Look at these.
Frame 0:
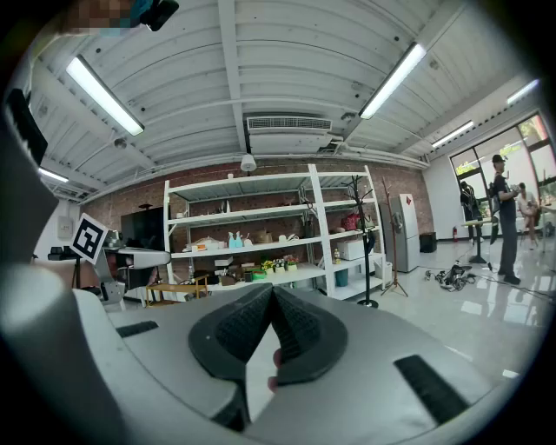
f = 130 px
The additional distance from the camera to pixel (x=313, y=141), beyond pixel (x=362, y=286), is 1.1 ft.
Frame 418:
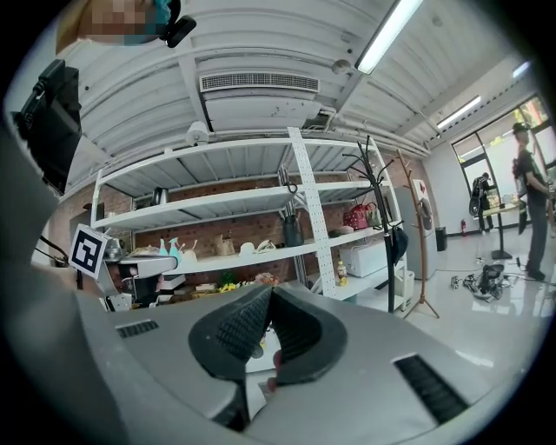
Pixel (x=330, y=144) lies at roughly 3.4 ft from the camera.
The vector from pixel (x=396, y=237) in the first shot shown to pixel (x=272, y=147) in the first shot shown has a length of 9.3 ft.
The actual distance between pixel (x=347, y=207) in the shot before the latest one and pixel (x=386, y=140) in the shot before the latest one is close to 6.9 ft.
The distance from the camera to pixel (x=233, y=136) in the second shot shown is 5.1 ft.
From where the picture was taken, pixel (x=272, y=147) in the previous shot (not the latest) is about 6.7 ft away.
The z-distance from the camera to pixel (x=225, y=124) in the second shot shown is 4.4 ft.
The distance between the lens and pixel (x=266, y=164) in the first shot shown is 7.5 ft.
